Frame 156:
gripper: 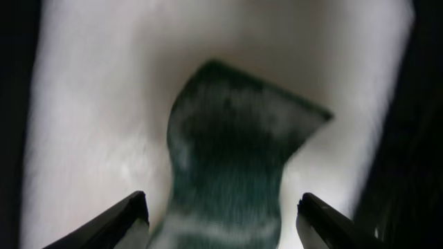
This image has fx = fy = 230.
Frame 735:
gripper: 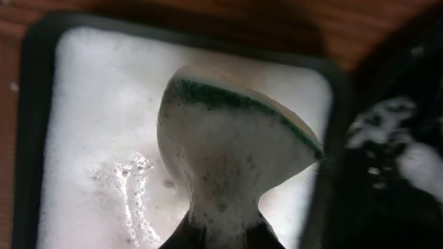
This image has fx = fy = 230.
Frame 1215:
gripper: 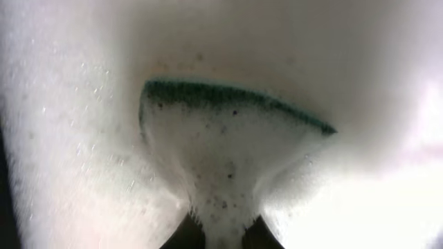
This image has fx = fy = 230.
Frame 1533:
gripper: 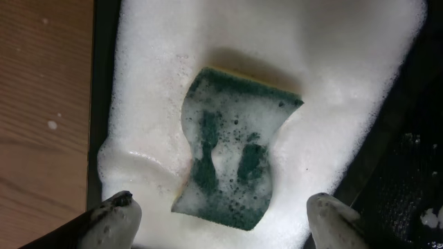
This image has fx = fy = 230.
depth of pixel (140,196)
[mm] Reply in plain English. I'd say 194 mm.
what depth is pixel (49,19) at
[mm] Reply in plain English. Roughly 162 mm.
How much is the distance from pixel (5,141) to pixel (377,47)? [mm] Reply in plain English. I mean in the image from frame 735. ~271 mm
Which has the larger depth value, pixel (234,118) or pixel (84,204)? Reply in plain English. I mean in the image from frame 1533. Pixel (84,204), by depth.
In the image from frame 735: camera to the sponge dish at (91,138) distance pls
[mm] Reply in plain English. Roughly 154 mm.
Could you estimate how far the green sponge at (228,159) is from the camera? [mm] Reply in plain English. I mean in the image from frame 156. Its depth is about 112 mm.
